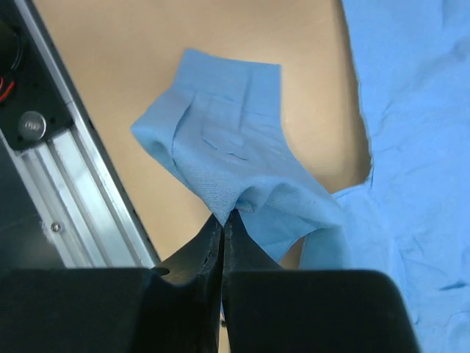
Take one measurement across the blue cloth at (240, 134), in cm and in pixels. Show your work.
Actual size ≈ 18.6 cm
Edges: (177, 74), (335, 226)
Size in pixels = √((335 - 177)² + (226 - 74)²) = 219 px
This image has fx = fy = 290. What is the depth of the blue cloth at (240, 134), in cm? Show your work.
Depth = focal length · actual size / size in pixels = 290 · 18.6 / 219 = 24.6 cm
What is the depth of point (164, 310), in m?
0.044
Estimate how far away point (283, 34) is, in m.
0.270
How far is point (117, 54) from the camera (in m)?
0.277
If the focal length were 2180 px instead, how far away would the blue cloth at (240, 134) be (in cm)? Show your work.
Depth = focal length · actual size / size in pixels = 2180 · 18.6 / 219 = 185.2 cm
